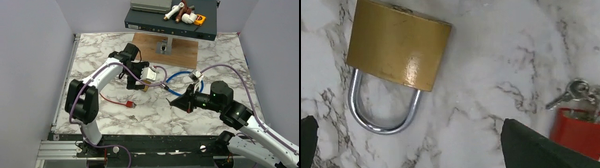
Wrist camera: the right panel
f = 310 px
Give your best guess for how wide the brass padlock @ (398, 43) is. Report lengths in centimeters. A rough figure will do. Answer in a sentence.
The physical width of the brass padlock @ (398, 43) comes out to 6 cm.
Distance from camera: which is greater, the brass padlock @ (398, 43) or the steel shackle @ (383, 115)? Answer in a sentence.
From the camera's viewpoint, the farther of the brass padlock @ (398, 43) and the steel shackle @ (383, 115) is the steel shackle.
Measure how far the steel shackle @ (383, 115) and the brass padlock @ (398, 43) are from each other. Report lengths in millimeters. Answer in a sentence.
The direct distance between the steel shackle @ (383, 115) and the brass padlock @ (398, 43) works out to 68 mm.
